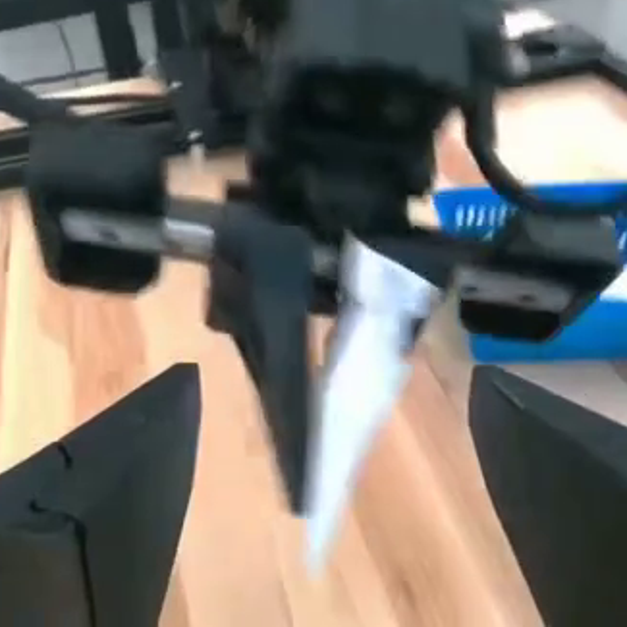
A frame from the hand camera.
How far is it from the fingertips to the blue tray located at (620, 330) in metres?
0.298 m.

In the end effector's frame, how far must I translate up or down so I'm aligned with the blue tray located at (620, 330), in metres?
0.091 m down.

